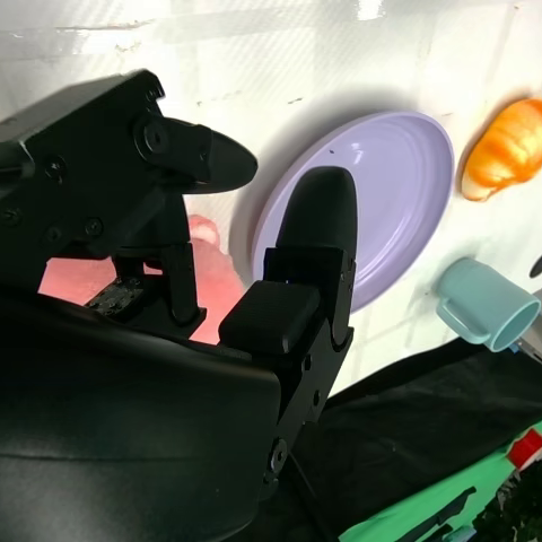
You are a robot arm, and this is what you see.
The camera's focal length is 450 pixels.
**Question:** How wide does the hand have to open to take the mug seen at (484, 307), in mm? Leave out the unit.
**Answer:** 110

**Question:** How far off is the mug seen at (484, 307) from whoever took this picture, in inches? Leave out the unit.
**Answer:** 19.4

